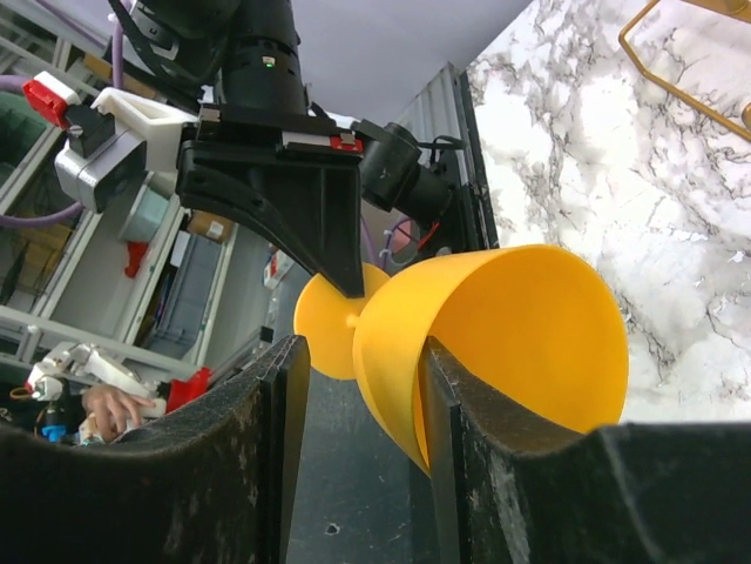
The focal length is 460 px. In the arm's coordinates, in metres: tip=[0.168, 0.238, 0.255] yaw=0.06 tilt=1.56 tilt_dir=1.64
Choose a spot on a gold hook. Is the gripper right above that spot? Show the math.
Gold hook: at (716, 114)
Going straight down, the gripper lands at: (691, 483)
Offset right in the picture ≈ 0.122 m
Offset up in the picture ≈ 0.236 m
Picture right, in the arm's axes = (cos(yaw), sin(yaw)) = (cos(0.06), sin(0.06)) = (0.998, 0.060)
Picture up, in the arm's axes = (-sin(yaw), cos(yaw)) = (-0.060, 0.998)
Move = offset right * picture right + offset up * picture up = 0.122 * (0.998, 0.060) + 0.236 * (-0.060, 0.998) = (0.108, 0.243) m
New position = tip + move = (0.168, 0.238) + (0.108, 0.243) = (0.276, 0.481) m
Distance to move = sqrt(0.108^2 + 0.243^2) = 0.266 m
Lined up (within 0.02 m)? 0.266 >= 0.02, so no
